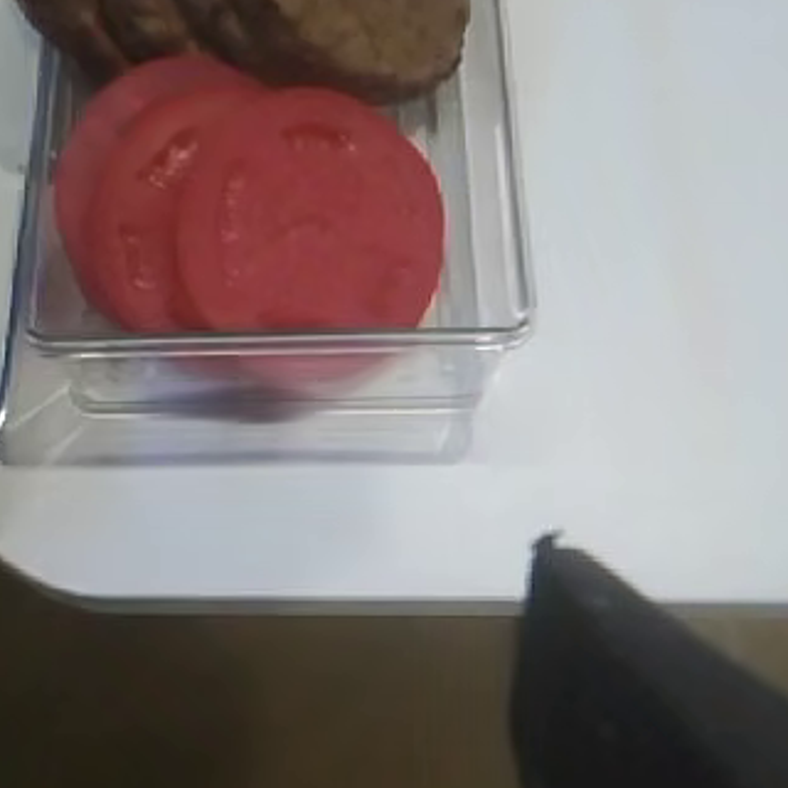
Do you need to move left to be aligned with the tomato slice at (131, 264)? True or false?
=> True
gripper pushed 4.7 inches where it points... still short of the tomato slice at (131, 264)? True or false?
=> True
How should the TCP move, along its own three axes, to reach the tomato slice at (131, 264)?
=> Left: 1.2 inches, down: 0.8 inches and forward: 8.4 inches
